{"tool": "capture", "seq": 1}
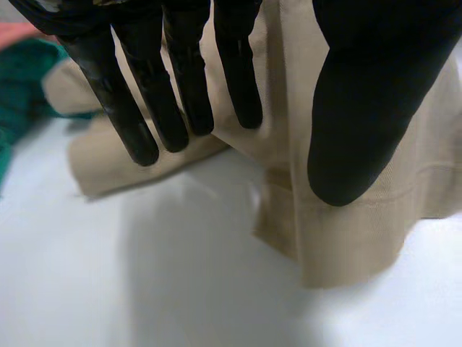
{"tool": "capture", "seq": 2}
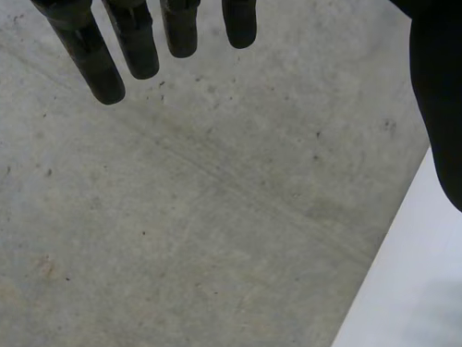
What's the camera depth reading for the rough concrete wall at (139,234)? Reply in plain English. It's 21.3 in away.
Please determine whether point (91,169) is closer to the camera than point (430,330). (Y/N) N.
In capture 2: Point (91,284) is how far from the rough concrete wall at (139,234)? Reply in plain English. About 3.8 in.
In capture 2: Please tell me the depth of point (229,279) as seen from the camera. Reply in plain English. Estimated at 20.8 in.
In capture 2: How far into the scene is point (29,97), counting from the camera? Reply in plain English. Looks like 22.9 in.
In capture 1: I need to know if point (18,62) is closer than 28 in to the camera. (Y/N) Y.
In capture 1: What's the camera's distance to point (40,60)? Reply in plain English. 13.2 in from the camera.
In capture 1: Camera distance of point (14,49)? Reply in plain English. Its depth is about 12.7 in.
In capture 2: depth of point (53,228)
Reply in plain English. 21.3 in from the camera.
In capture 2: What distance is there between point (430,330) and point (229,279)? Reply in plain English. Straight line: 11.1 in.
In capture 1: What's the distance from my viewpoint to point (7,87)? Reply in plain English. It's roughly 13.2 in from the lens.
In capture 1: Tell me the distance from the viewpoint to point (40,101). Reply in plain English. It's about 14.6 in away.
